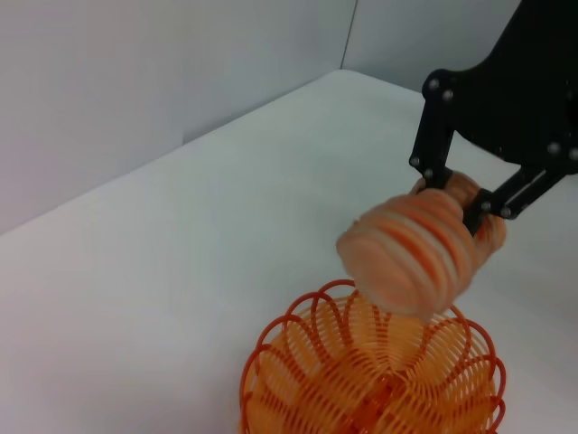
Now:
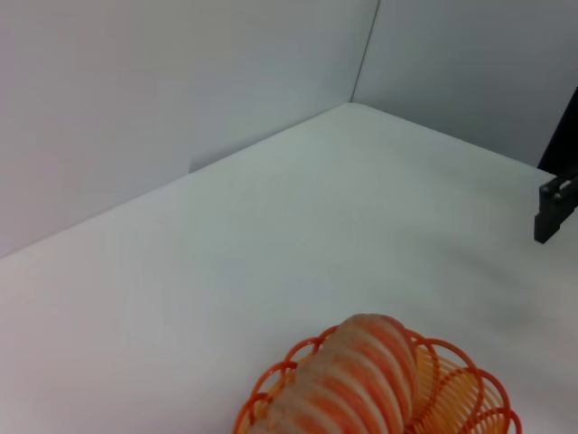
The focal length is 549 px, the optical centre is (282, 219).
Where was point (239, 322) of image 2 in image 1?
[239, 284]
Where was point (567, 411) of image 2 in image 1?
[551, 356]
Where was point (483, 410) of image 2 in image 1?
[470, 356]
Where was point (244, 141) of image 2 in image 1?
[236, 111]
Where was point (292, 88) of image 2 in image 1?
[281, 56]
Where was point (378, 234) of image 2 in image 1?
[370, 198]
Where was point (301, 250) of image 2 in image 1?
[295, 216]
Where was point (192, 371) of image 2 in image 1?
[197, 330]
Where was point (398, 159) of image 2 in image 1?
[389, 124]
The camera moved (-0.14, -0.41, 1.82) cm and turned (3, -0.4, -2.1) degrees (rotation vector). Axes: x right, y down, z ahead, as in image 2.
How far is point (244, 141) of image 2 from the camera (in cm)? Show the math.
Same point in image 1: (236, 111)
Lens distortion: small
Corrected for the turn = (236, 111) rotated by (-3, 0.4, 2.1) degrees = (244, 139)
Shift in y = 139 - 141 = -2 px, too small to triangulate
Estimated depth ≈ 66.5 cm
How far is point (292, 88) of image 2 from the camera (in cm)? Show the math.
Same point in image 1: (281, 56)
Lens distortion: small
Corrected for the turn = (281, 56) rotated by (-3, 0.4, 2.1) degrees = (290, 87)
Shift in x = 290 - 292 = -2 px, too small to triangulate
Estimated depth ≈ 70.4 cm
